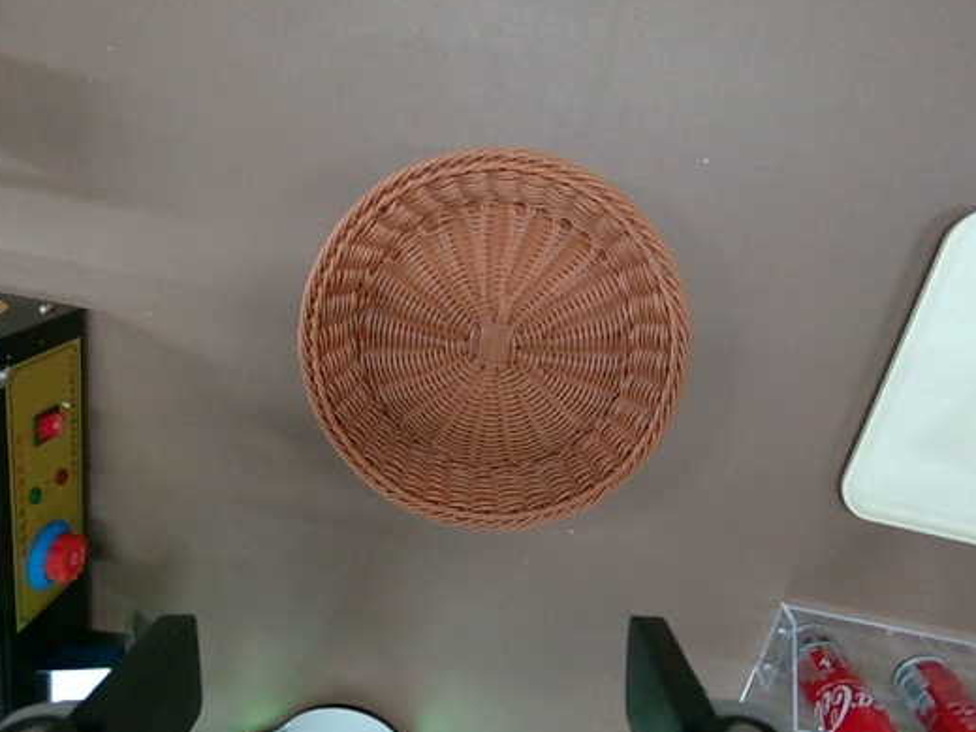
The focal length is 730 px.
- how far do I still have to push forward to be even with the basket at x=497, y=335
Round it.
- Roughly 17 inches.
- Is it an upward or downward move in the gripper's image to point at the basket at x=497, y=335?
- Up.
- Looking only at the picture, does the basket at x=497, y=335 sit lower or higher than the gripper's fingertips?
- Higher.
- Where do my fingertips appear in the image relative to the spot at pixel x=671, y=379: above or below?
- Below.
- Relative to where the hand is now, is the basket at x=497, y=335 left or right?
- Right.
